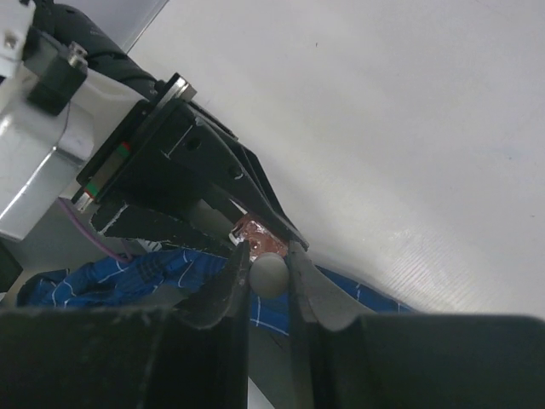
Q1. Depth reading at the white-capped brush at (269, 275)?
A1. 12.4cm

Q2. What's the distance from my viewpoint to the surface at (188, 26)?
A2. 58.9cm

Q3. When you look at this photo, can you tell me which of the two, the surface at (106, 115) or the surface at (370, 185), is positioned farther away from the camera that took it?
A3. the surface at (370, 185)

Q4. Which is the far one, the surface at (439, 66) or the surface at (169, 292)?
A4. the surface at (169, 292)

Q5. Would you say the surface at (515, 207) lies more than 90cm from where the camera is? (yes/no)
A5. no

